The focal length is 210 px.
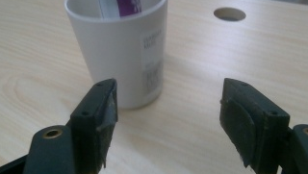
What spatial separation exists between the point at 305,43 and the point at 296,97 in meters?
0.107

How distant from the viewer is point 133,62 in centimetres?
15.9

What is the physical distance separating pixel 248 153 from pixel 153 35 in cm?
10.2

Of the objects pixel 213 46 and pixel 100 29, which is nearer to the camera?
pixel 100 29

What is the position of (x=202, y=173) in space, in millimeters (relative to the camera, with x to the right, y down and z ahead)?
(37, 65, 160)

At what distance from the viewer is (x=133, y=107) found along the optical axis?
19.8cm

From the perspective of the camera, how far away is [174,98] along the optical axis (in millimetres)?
212

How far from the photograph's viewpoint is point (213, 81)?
0.228m

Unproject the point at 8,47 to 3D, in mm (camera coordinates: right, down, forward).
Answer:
(-203, -55, 286)

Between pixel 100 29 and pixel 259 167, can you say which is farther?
pixel 100 29

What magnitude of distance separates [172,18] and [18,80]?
22.9 centimetres

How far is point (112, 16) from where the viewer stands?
14.4 cm

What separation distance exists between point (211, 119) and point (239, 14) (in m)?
0.217

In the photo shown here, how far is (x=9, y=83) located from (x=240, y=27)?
0.309 m

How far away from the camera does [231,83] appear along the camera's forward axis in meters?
0.093

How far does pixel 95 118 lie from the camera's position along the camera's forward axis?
0.069 meters

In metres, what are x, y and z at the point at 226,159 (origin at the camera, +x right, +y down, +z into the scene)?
(0.057, 0.057, 0.167)

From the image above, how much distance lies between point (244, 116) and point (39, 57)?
10.53 inches

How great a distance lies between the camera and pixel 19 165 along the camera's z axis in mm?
63

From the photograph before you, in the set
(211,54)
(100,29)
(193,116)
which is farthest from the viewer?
(211,54)

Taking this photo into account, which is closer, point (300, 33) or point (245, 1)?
point (300, 33)

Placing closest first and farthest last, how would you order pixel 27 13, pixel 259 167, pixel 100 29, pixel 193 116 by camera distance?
1. pixel 259 167
2. pixel 100 29
3. pixel 193 116
4. pixel 27 13

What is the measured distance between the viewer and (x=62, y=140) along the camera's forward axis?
0.062 m
